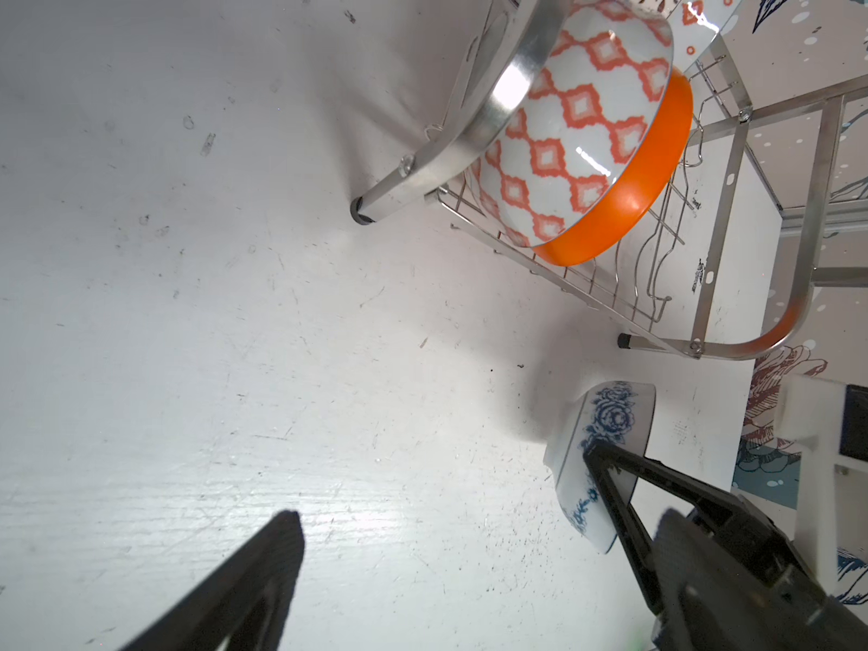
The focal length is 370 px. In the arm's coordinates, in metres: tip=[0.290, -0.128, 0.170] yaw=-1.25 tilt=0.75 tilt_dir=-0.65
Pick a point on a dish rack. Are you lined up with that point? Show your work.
Dish rack: at (512, 84)
Going straight down, the gripper lands at: (309, 392)
Gap right in the image: about 0.029 m
Gap up in the image: about 0.118 m
Image right, in the arm's axes = (cos(yaw), sin(yaw)) = (cos(-1.25), sin(-1.25)) = (0.315, -0.949)
Image up, in the arm's axes = (-sin(yaw), cos(yaw)) = (0.949, 0.315)
Move = gap right * image right + gap up * image up = 0.029 * (0.315, -0.949) + 0.118 * (0.949, 0.315) = (0.121, 0.010) m
Goal = tip + move = (0.290, -0.128) + (0.121, 0.010) = (0.411, -0.118) m
Length of the move = sqrt(0.121^2 + 0.010^2) = 0.121 m
Lined up (within 0.02 m)? 0.121 >= 0.02, so no
